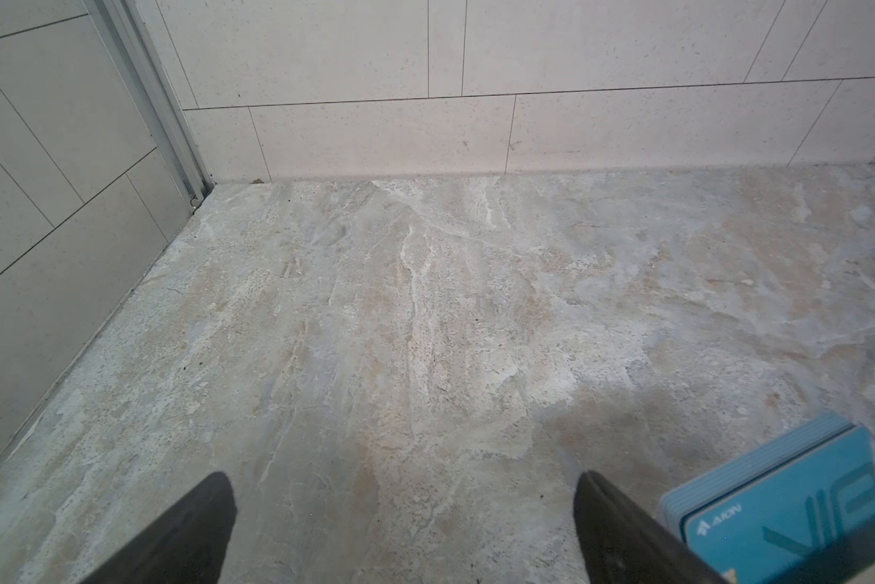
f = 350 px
Seen from the hand camera, aiming at the teal-blue credit card at [796, 527] calls for a shift down.
Along the tool axis, the teal-blue credit card at [796, 527] sits beyond the tool tip by 12 mm.
Taken left-right from the claw, the teal-blue credit card at [796, 527] is located 138 mm right.
